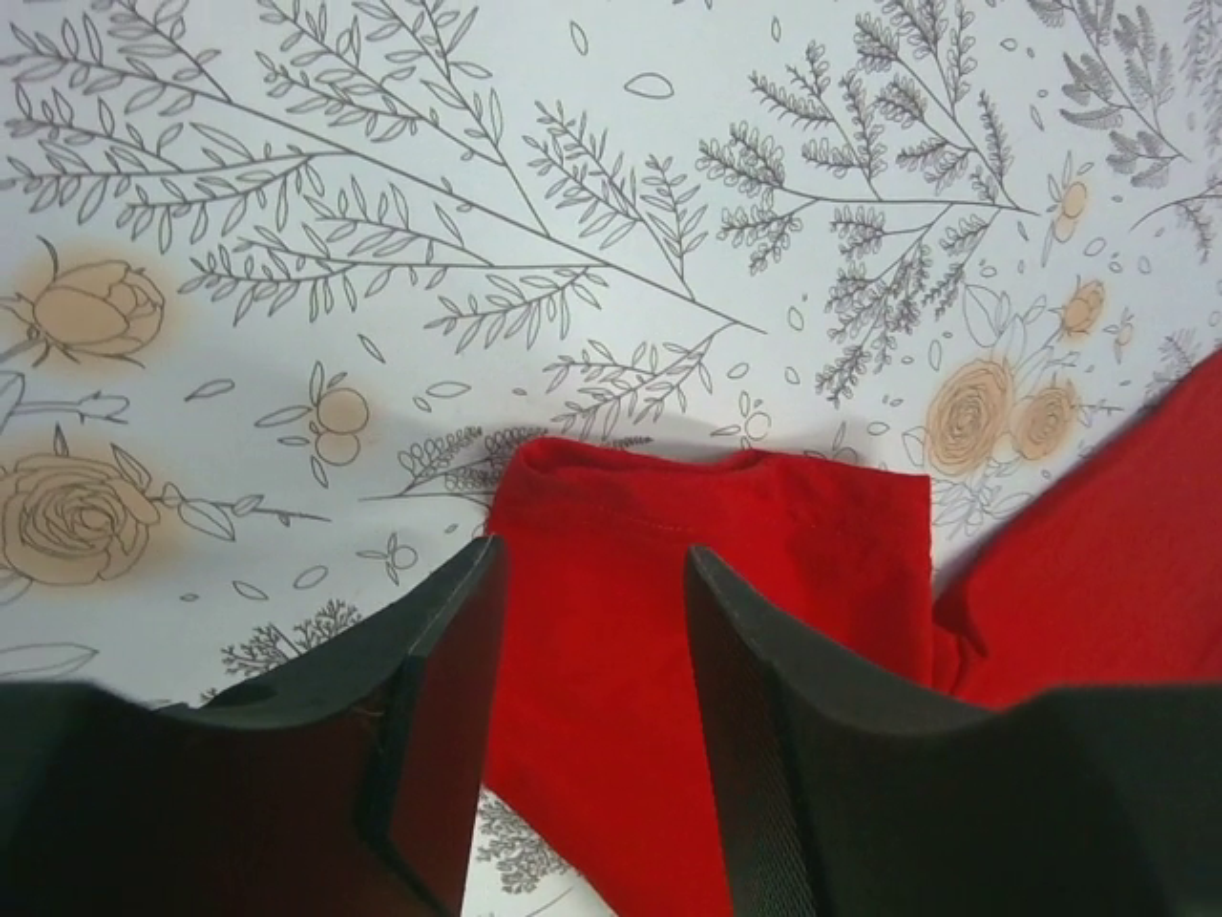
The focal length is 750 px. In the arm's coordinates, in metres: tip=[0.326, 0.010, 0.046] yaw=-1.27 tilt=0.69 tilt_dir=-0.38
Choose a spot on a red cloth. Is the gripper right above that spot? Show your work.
Red cloth: at (596, 746)
Going straight down, the gripper lands at: (535, 506)
Gap right in the picture: about 0.018 m
Gap up in the picture: about -0.077 m
Picture right, in the arm's axes = (cos(yaw), sin(yaw)) = (cos(-1.27), sin(-1.27)) = (0.296, -0.955)
Picture up, in the arm's axes = (-sin(yaw), cos(yaw)) = (0.955, 0.296)
Move = gap right * picture right + gap up * picture up = 0.018 * (0.296, -0.955) + (-0.077) * (0.955, 0.296) = (-0.068, -0.040) m
New position = tip + move = (0.326, 0.010) + (-0.068, -0.040) = (0.258, -0.030) m
Distance to move = sqrt((-0.068)^2 + (-0.040)^2) = 0.079 m
Lined up (within 0.02 m)? 0.079 >= 0.02, so no
